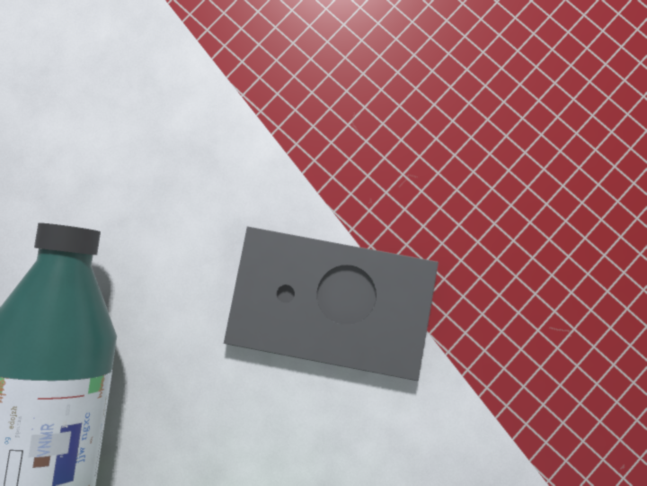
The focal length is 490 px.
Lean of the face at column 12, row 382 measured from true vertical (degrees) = 88
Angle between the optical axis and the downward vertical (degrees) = 5
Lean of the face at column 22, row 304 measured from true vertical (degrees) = 61
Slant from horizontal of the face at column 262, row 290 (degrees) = 0
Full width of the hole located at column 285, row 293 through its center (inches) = 0.4
